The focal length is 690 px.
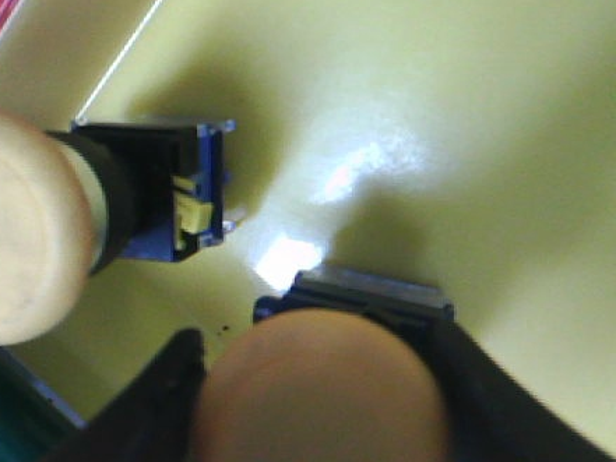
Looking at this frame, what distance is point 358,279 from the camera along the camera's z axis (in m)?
0.167

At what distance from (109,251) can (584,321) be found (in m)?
0.109

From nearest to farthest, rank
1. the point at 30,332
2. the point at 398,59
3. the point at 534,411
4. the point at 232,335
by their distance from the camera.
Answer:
the point at 534,411, the point at 30,332, the point at 398,59, the point at 232,335

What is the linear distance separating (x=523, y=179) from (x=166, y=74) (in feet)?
0.306

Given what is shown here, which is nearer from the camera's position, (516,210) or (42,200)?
(42,200)

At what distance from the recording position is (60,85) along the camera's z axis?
176 millimetres

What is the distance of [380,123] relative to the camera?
167mm

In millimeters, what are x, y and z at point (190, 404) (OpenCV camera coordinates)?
(-16, 24, 98)

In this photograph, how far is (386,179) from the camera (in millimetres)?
169

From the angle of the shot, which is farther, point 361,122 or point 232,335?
point 232,335

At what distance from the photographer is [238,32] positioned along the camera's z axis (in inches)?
6.74

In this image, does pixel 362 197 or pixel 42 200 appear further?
pixel 362 197

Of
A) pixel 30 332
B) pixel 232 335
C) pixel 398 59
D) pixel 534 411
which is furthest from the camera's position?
pixel 232 335

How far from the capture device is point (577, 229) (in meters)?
0.160

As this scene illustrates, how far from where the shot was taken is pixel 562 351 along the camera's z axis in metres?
0.167

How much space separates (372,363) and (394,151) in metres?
0.083

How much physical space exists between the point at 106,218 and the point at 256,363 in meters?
0.042

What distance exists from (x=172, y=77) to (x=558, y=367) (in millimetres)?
120

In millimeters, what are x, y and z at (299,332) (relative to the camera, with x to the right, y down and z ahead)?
(-1, 14, 97)

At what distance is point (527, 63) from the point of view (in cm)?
15.6

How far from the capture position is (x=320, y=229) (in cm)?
17.6

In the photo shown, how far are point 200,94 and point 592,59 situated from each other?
0.311 ft

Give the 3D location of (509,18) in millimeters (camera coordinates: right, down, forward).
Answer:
(46, -48, 155)
